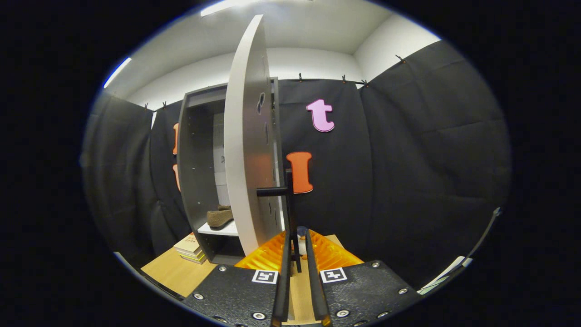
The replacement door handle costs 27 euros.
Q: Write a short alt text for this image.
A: Fisheye view of a gripper in front of an open grey cabinet, with black curtains behind it.
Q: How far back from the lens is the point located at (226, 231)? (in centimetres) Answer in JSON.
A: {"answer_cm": 44.4}
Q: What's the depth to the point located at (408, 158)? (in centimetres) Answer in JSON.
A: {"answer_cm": 69.7}
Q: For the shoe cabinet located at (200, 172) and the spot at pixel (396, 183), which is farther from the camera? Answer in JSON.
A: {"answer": "spot at pixel (396, 183)"}
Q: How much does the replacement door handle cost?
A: The replacement door handle costs 27 euros.
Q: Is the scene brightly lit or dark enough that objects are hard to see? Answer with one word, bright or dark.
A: Bright
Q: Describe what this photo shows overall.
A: A wide fisheye view shows a grey cabinet with its door standing open and a brown shoe inside. Black curtains hang around the area, with colourful letter shapes on them. A black gripper with orange parts is in the foreground.
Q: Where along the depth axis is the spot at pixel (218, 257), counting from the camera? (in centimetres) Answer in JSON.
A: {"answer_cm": 49.3}
